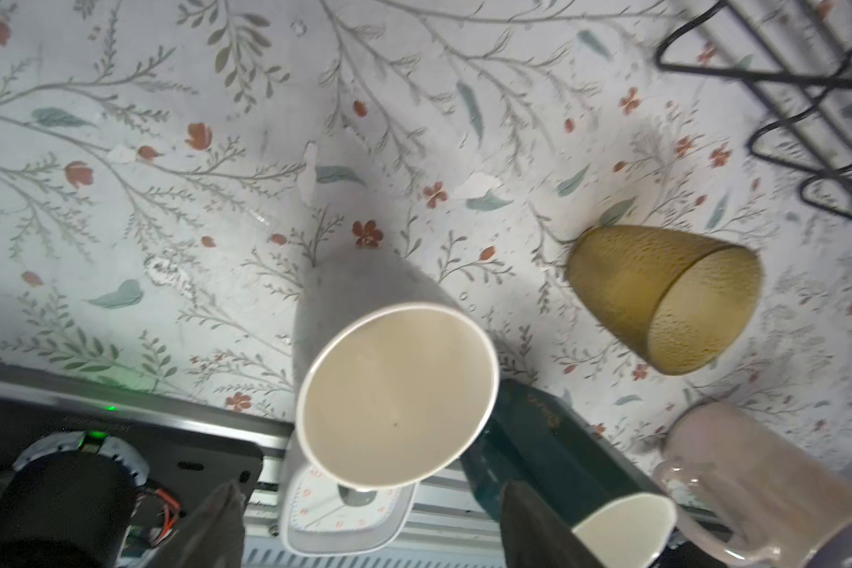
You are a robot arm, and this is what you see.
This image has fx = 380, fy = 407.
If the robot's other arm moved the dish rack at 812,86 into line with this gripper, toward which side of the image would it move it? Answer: left
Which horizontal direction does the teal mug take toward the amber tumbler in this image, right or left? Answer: right
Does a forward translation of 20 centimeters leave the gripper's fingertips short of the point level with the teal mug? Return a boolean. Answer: false
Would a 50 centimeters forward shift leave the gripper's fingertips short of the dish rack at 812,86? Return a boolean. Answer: false
